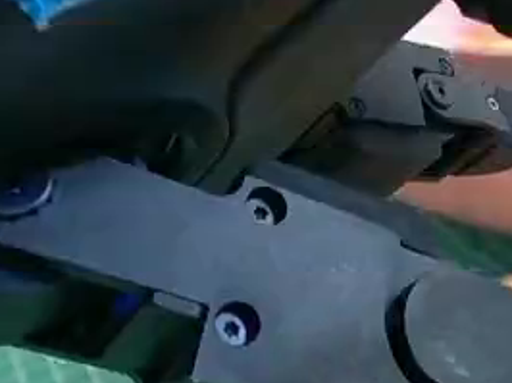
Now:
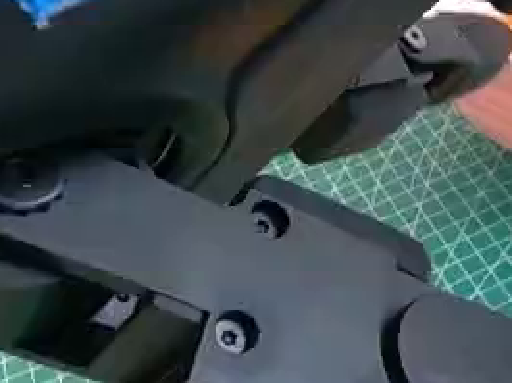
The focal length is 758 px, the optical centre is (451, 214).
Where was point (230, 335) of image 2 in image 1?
on the gripper
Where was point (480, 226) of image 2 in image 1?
hidden
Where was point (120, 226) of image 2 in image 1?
on the gripper
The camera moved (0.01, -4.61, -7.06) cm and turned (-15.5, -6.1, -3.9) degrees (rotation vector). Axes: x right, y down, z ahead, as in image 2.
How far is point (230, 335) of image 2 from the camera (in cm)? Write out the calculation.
Match in image 1: it moves with the camera, so can't triangulate
Depth by eye: about 7.1 cm
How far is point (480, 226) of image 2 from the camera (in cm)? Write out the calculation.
Match in image 1: hidden, so can't triangulate
Depth by eye: about 33.7 cm
